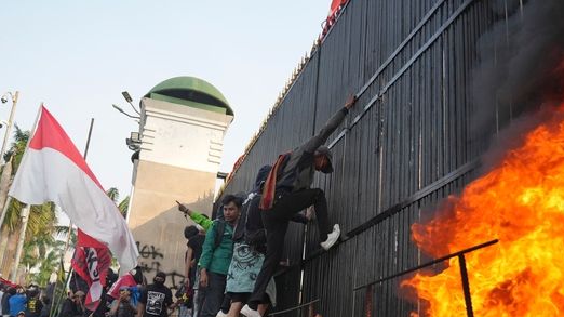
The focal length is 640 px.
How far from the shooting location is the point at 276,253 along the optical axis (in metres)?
7.37

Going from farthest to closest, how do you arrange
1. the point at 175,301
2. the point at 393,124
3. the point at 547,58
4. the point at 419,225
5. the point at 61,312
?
the point at 175,301 > the point at 61,312 > the point at 393,124 > the point at 419,225 > the point at 547,58

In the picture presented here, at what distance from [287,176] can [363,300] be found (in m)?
1.80

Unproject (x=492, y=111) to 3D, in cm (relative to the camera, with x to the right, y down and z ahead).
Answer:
(164, -36, 493)

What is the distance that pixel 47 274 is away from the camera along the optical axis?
5706 centimetres

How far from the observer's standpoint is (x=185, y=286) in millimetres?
13831

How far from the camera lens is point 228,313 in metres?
7.83

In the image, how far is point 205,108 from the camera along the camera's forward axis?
2070cm

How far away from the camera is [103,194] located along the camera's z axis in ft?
36.9

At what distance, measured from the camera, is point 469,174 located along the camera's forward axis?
5.03 metres

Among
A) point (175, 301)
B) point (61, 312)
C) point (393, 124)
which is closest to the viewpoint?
point (393, 124)

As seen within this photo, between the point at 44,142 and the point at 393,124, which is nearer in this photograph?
the point at 393,124

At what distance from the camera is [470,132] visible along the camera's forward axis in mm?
5166

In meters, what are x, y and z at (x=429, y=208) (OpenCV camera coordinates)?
(1.30, 0.44, 5.57)

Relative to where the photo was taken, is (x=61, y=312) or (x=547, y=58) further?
(x=61, y=312)

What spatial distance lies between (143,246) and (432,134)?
1325 centimetres

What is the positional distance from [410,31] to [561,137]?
3008 millimetres

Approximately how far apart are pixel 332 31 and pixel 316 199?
137 inches

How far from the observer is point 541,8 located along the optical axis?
4595 millimetres

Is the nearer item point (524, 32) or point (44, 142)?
point (524, 32)

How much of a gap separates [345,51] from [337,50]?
1.38ft

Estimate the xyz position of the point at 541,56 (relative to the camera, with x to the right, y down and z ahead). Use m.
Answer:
(1.84, -0.72, 4.47)

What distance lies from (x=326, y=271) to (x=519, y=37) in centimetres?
393
